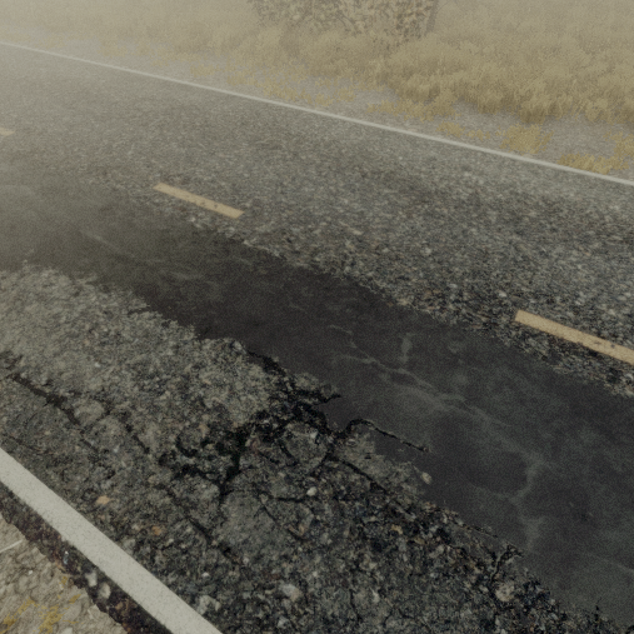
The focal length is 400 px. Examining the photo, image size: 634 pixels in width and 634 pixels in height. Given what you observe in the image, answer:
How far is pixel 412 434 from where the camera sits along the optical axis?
3241mm

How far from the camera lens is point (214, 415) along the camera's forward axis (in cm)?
337

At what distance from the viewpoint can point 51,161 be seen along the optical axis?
6255 mm

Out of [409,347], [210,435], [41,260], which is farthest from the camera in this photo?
[41,260]

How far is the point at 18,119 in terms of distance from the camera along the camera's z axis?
735cm

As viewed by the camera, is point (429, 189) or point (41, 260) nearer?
point (41, 260)

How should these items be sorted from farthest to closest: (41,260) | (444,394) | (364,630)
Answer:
1. (41,260)
2. (444,394)
3. (364,630)

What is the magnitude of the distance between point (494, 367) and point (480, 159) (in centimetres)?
415

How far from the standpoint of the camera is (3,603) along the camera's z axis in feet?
8.58

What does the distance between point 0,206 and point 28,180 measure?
0.68 meters

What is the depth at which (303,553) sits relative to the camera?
8.84 feet

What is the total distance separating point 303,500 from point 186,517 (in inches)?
33.9

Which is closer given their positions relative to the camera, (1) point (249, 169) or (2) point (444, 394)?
(2) point (444, 394)

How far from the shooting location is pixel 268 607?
251 cm

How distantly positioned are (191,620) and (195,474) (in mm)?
935

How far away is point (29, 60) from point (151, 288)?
9708mm

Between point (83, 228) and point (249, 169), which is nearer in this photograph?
point (83, 228)

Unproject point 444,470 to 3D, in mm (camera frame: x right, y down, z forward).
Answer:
(969, 1179, 3050)

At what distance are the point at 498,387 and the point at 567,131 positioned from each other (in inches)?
249

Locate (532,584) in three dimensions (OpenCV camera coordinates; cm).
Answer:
(139, 173, 257)

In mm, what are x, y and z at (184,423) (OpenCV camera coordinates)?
(-1130, 906, 3328)

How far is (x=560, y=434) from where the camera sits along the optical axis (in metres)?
3.24

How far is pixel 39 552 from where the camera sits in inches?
110
